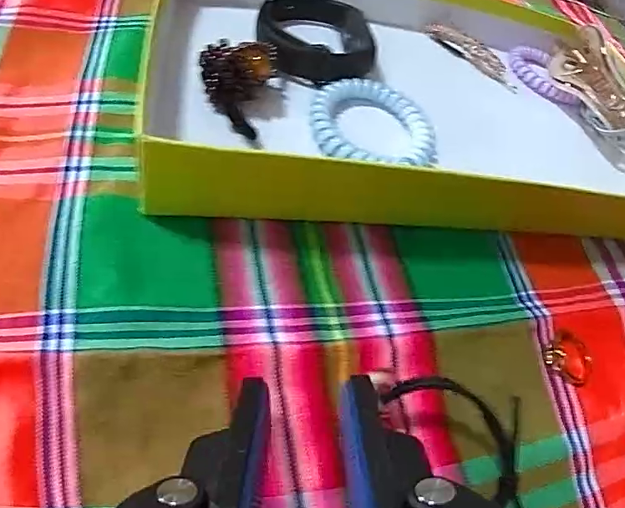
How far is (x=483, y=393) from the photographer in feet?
0.509

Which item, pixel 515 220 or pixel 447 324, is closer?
pixel 447 324

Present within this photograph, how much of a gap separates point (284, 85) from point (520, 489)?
7.10 inches

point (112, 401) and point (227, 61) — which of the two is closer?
point (112, 401)

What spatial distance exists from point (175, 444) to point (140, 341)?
0.031 m

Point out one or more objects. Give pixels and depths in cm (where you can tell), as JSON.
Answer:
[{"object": "cord", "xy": [494, 420]}, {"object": "clips", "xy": [602, 86], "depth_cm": 23.9}]

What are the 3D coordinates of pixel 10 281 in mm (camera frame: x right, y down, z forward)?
(-91, 8, 136)

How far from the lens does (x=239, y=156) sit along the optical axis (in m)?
0.147

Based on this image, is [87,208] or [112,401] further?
[87,208]

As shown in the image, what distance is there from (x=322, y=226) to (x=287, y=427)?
0.072 m

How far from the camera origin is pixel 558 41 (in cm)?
28.3

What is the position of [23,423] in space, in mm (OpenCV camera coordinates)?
(-76, 45, 115)

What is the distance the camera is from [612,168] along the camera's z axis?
0.814ft

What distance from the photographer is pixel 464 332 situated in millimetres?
166

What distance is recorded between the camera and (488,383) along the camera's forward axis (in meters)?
0.158

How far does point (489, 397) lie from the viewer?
15.5 cm

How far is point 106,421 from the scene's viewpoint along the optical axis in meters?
0.123

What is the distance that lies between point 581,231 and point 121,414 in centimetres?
19.3
